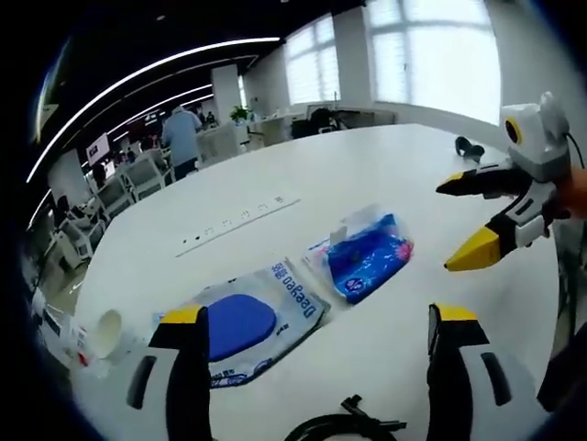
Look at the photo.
(1) Need depth of the spot at pixel (x=193, y=208) from the camera. (in cm)
Solution: 46.8
(2) Please report the distance between the lens and the spot at pixel (x=315, y=360). (in cm)
Solution: 16.3
(3) Say how much deeper the spot at pixel (x=323, y=89) sits than the spot at pixel (x=244, y=161). (in cm)
Solution: 208.3
(4) Check whether the distance from the camera to the spot at pixel (x=315, y=373) exceeds 30 cm. True or false?
Solution: false
(5) Find the depth of the spot at pixel (x=286, y=193). (in cm)
Solution: 45.5
